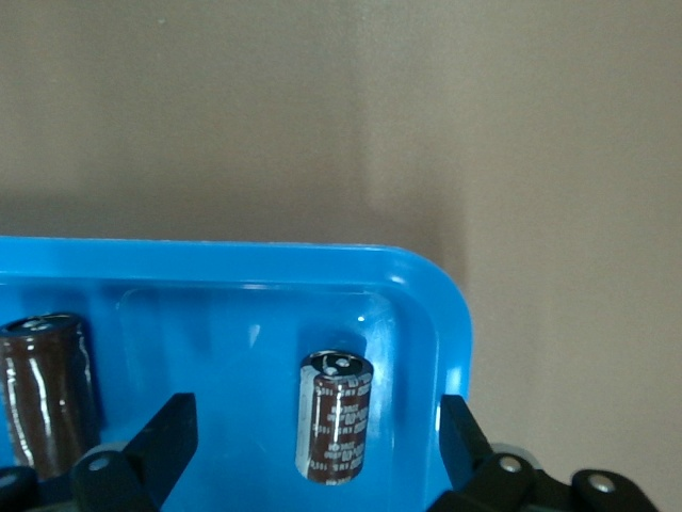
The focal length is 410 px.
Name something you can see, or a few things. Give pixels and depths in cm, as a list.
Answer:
- capacitor (334, 416): 15.7 cm

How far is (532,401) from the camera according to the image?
7.59 inches

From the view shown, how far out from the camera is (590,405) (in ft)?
0.635

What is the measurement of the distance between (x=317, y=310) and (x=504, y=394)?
0.096 m

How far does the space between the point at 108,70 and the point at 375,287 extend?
0.137m

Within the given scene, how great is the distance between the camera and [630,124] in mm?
169

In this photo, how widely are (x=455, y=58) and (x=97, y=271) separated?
15.7 cm

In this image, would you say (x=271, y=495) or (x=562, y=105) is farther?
(x=271, y=495)

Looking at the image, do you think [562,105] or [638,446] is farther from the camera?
[638,446]

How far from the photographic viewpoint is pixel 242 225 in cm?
17.6

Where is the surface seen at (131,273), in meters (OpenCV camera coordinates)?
(-0.075, 0.005, 0.145)

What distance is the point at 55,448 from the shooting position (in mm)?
166

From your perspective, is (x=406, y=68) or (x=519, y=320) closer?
(x=406, y=68)

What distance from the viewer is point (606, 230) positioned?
0.177 metres

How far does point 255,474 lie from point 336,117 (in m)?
0.167

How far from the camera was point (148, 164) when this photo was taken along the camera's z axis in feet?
0.560

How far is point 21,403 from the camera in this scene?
15.8 cm

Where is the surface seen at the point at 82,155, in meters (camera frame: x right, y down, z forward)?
(-0.109, -0.044, 0.170)
